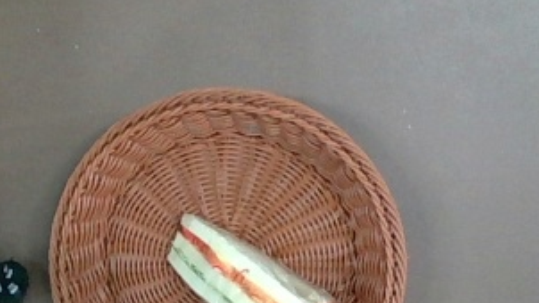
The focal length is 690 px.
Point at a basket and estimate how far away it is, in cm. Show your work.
Pixel: (248, 159)
Edges: (50, 262), (406, 262)
Apparent size = 406 - 50 = 356 px
True size ≈ 29.0 cm
Distance from the camera = focal length × true size / apparent size = 690 × 29.0 / 356 = 56.2 cm
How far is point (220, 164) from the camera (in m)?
0.587
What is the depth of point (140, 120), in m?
0.544
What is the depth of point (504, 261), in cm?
61.0
